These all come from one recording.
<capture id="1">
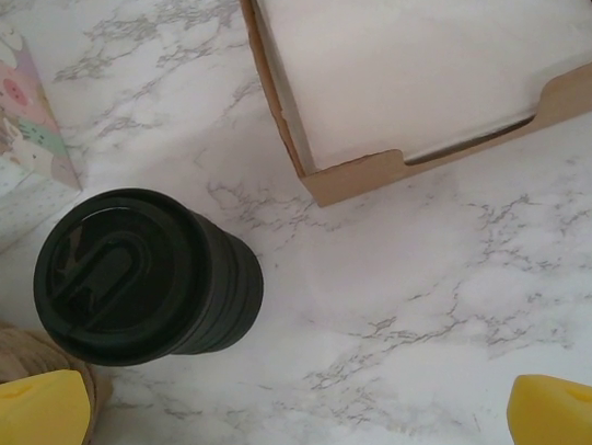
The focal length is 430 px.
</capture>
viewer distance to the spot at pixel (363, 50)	291 mm
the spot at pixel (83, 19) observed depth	428 mm
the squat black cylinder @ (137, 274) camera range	200 mm
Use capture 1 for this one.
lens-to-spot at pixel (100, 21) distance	420 mm
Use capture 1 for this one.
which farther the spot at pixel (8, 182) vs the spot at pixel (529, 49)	the spot at pixel (8, 182)
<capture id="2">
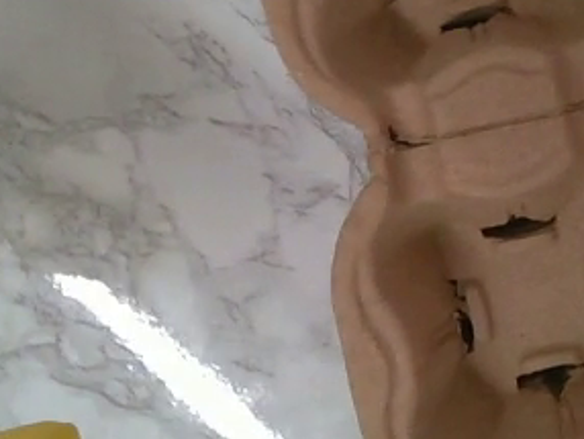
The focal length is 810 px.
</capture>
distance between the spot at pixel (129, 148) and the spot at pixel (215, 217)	41 mm
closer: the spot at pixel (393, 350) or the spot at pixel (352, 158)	the spot at pixel (393, 350)
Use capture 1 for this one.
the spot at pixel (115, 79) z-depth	396 mm
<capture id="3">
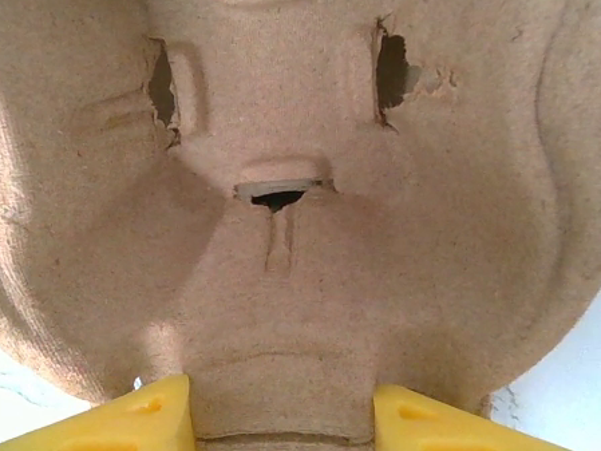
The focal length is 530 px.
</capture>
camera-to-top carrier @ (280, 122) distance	124 mm
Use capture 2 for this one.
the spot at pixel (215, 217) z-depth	301 mm
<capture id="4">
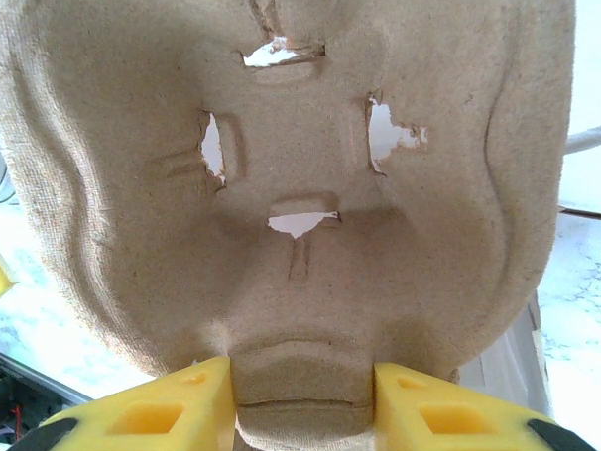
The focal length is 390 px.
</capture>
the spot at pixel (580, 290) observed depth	311 mm
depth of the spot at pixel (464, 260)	84 mm
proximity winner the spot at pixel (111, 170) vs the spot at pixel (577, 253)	the spot at pixel (111, 170)
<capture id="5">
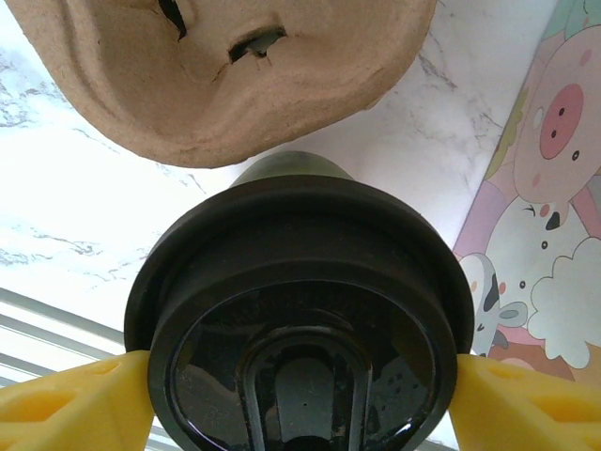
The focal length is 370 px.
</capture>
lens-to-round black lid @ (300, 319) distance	75 mm
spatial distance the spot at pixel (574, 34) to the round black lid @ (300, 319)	164 mm
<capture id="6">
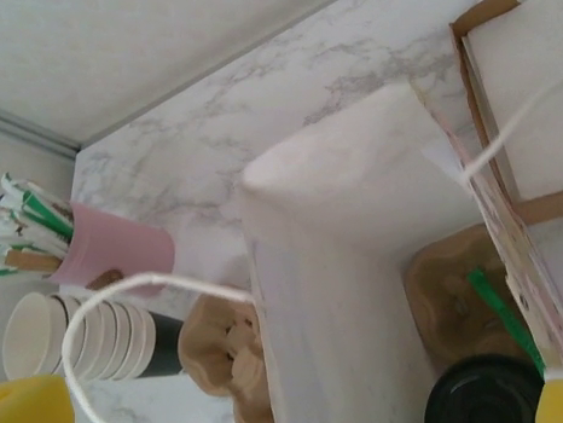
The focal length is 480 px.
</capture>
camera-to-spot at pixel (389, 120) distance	227 mm
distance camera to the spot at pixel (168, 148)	789 mm
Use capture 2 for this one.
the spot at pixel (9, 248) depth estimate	317 mm
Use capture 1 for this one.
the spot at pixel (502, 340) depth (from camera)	256 mm
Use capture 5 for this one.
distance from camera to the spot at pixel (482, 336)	173 mm
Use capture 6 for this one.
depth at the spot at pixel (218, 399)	573 mm
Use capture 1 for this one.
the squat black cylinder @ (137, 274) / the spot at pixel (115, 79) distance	267 mm
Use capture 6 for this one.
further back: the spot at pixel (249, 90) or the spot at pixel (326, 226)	the spot at pixel (249, 90)
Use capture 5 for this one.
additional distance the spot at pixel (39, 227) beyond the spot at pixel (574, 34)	47 mm
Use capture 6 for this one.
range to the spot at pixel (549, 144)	394 mm
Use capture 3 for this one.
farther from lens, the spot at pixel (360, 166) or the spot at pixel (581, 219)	the spot at pixel (360, 166)
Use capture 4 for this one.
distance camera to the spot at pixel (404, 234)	103 mm
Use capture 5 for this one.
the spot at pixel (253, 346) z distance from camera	76 mm
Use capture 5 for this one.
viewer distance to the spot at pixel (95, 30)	94 mm
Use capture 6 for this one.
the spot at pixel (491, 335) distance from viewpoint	373 mm
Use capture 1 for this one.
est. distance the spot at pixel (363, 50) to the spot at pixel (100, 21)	282 mm
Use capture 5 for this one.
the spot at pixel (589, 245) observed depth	123 mm
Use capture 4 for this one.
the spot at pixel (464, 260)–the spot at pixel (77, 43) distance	90 mm
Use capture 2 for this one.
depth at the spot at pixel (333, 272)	212 mm
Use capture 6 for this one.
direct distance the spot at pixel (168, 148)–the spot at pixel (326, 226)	533 mm
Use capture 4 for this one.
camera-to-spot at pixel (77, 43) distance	76 mm
